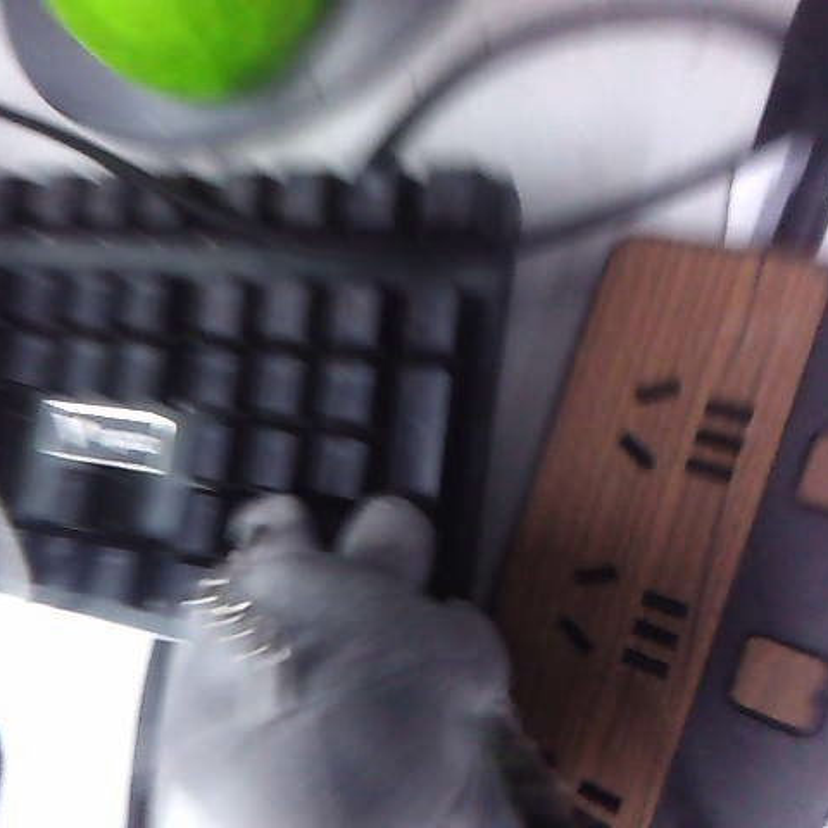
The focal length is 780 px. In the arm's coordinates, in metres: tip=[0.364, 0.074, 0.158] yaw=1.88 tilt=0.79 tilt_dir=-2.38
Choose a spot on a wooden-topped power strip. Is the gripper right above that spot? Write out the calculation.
Wooden-topped power strip: at (699, 335)
Where the gripper would land: (354, 666)
Offset right in the image: about 0.056 m
Offset up in the image: about 0.065 m
Image right, in the arm's axes = (cos(yaw), sin(yaw)) = (cos(1.88), sin(1.88)) = (-0.304, 0.953)
Image up, in the arm's axes = (-sin(yaw), cos(yaw)) = (-0.953, -0.304)
Move = offset right * image right + offset up * image up = 0.056 * (-0.304, 0.953) + 0.065 * (-0.953, -0.304) = (-0.079, 0.034) m
Target = tip + move = (0.364, 0.074) + (-0.079, 0.034) = (0.285, 0.108) m
Length of the move = sqrt((-0.079)^2 + 0.034^2) = 0.086 m
Lined up (within 0.02 m)? 0.086 >= 0.02, so no
